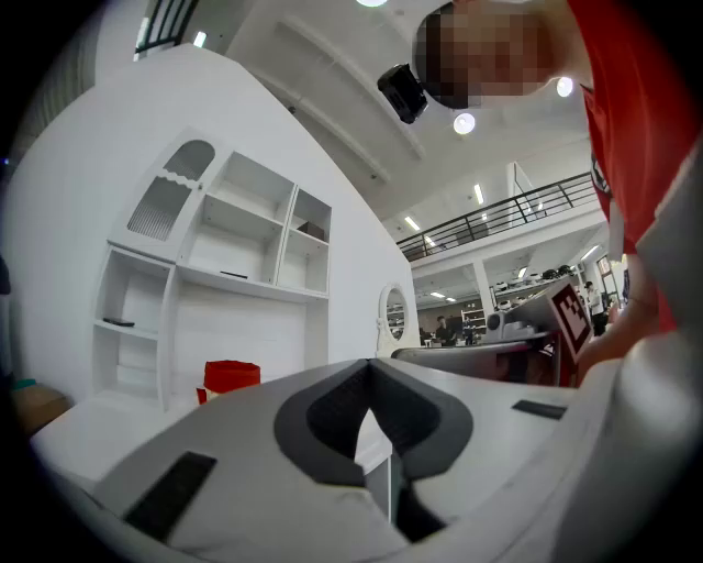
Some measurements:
Operator: Which sits in front relative to the camera, the point at (249, 181) or the point at (227, 217)?
Robot: The point at (227, 217), by the look of it.
Operator: How far does the camera sit from the point at (264, 338) (mm)? Roughly is fine.
Robot: 790 mm, roughly.
Operator: From this vantage point, how far off is the point at (244, 313) (mm)? Roughly is fine.
Robot: Its depth is about 743 mm.
Operator: What's the distance to the point at (252, 254) from the camera position (mm)? Roughly is fine.
Robot: It's about 823 mm away.
Operator: If I'm looking through this camera, how far away is the point at (269, 207) (mm)? Roughly is fine.
Robot: Somewhere near 913 mm.
Operator: Find the depth of the point at (380, 346). I need it in mm. Roughly is fine.
Robot: I'd estimate 1466 mm.
